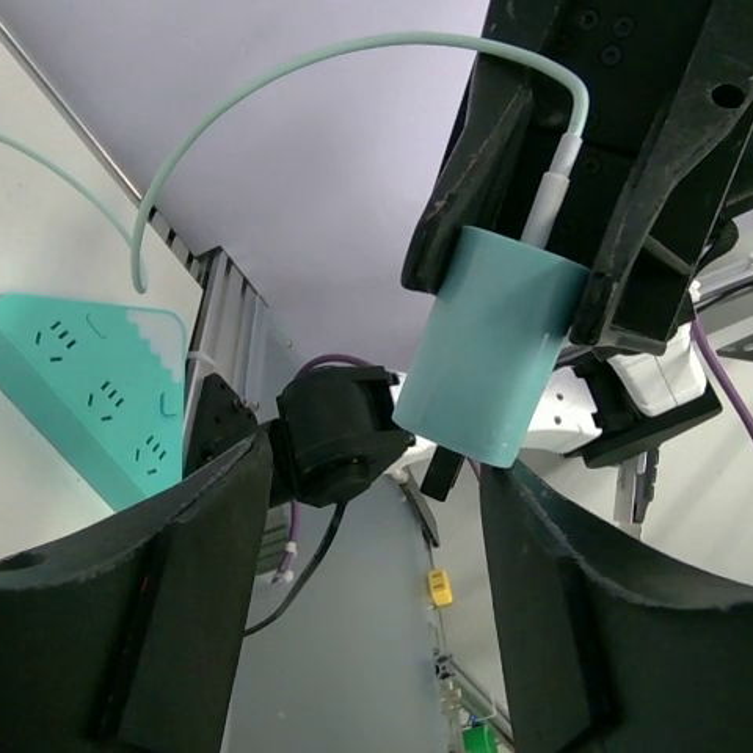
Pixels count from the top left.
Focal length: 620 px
Measured from the camera, what are the coordinates of the teal adapter along x right, y down, z forward? Please use inches. 0.7, -0.2, 4.5
Locate the teal strip in 3D relative to the camera. Output x, y, z in inches, where the axes are x right, y down, z forward. -6.8, 0.4, 13.0
